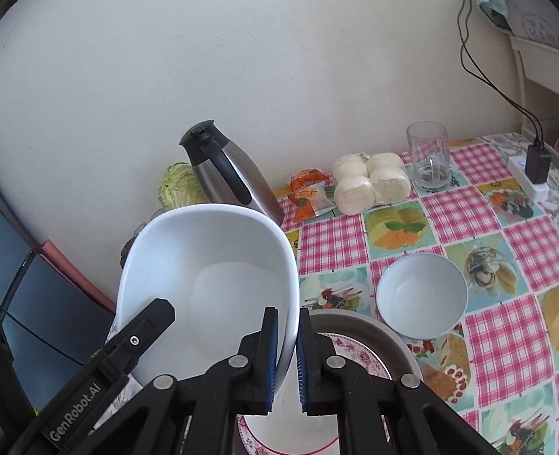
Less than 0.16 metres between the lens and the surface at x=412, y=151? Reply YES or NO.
NO.
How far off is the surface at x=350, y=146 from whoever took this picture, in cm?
57.6
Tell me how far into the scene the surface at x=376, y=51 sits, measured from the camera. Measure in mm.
405
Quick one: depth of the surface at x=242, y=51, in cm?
44.2
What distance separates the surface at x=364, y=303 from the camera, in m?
0.318
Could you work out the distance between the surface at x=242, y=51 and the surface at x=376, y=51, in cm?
29.7
